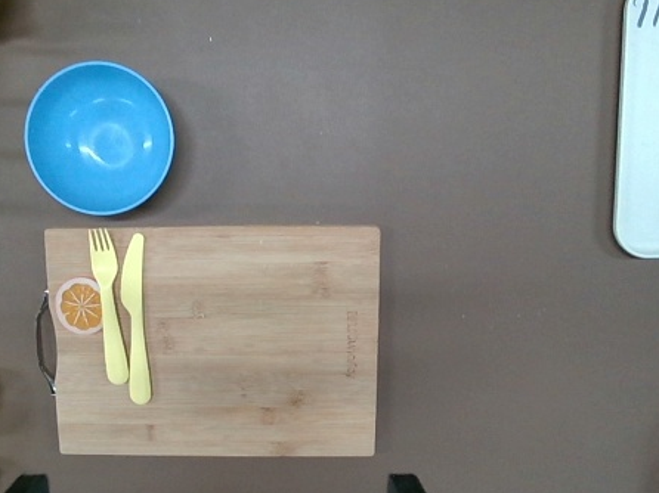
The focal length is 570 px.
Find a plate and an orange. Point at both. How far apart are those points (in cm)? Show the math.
Plate: at (98, 124), depth ~ 53.9 cm
Orange: at (79, 309), depth ~ 56.5 cm
Difference across the image ~ 17.8 cm
Depth difference = 56.5 - 53.9 = 2.6 cm
Straight-line distance = sqrt(difference across the image**2 + depth difference**2) = sqrt(17.8**2 + 2.6**2) = 18.0 cm
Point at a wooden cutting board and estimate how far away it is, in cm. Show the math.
Pixel: (262, 315)
Edge pixels: (56, 340), (377, 340)
Apparent size = 377 - 56 = 321 px
Physical size ~ 32.0 cm
Depth = focal length * physical size / apparent size = 570 * 32.0 / 321 = 56.8 cm
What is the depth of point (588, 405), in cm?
58.2
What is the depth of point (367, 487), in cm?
60.2
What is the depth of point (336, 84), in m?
0.541
